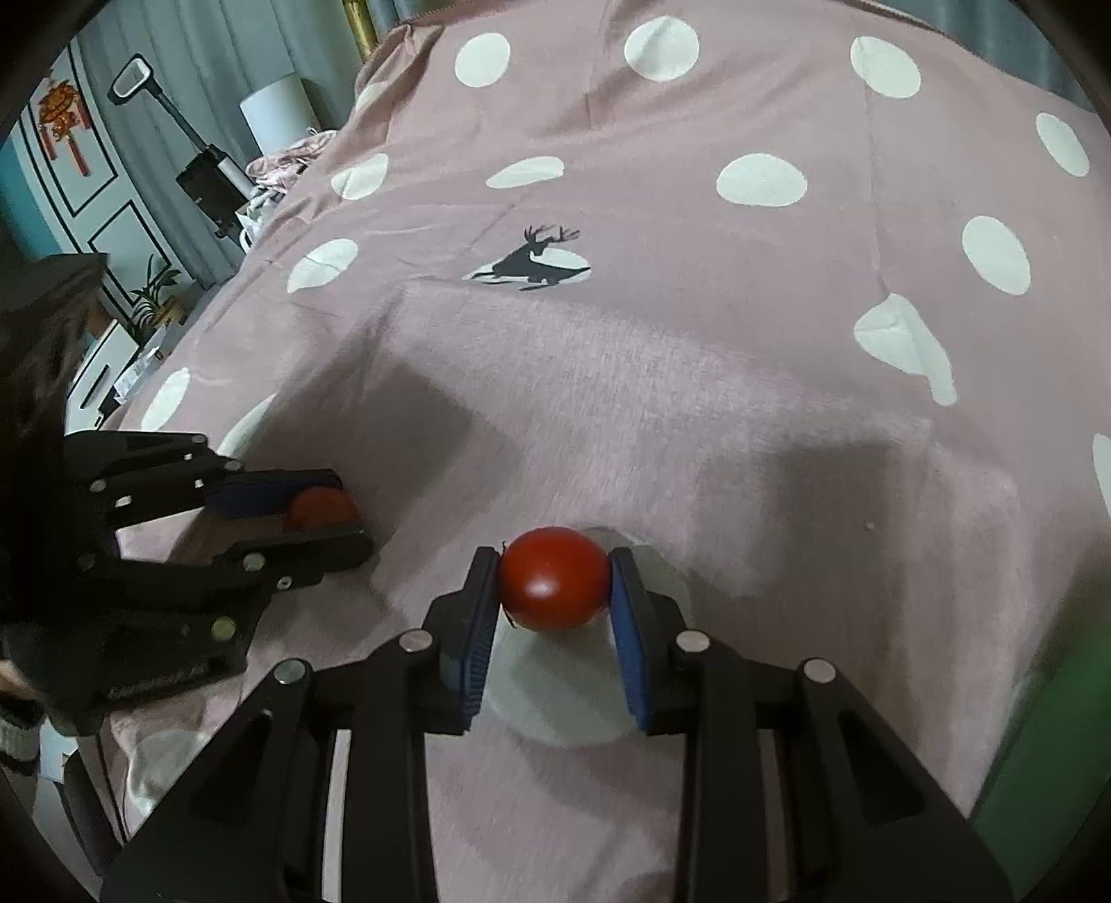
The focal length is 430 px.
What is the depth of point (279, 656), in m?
0.129
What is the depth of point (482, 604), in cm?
9.3
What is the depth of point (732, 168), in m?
0.248
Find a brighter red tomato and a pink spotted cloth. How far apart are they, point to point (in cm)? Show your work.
Brighter red tomato: pixel (553, 572), depth ≈ 10.5 cm
Pink spotted cloth: pixel (746, 287), depth ≈ 18.8 cm
Difference across the image ≈ 14.9 cm
Depth difference = 18.8 - 10.5 = 8.3 cm
Distance = sqrt(difference across the image^2 + depth difference^2) = sqrt(14.9^2 + 8.3^2) = 17.1 cm
